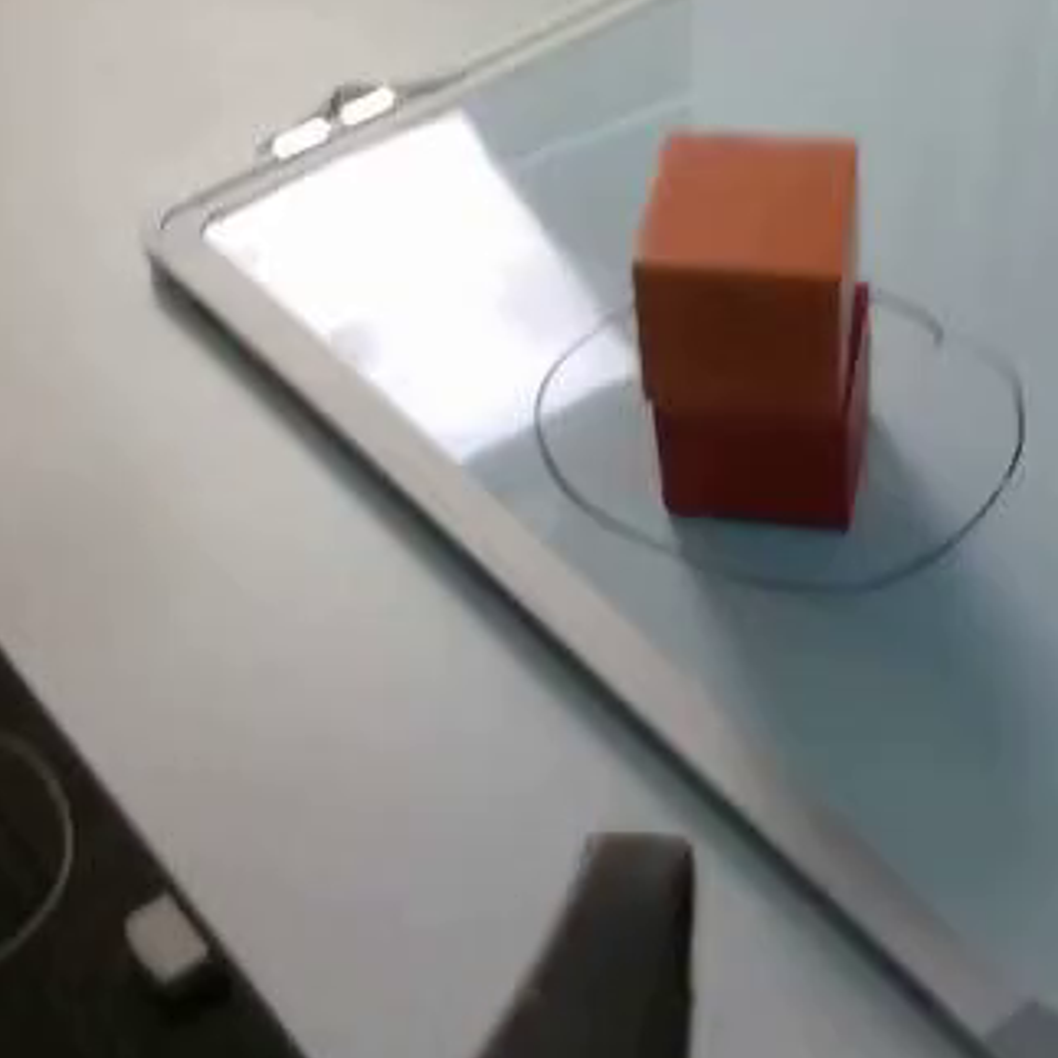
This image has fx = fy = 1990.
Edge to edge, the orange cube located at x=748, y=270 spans 5.1 centimeters.
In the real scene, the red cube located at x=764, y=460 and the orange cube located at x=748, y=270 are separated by 6.7 centimeters, point to point.
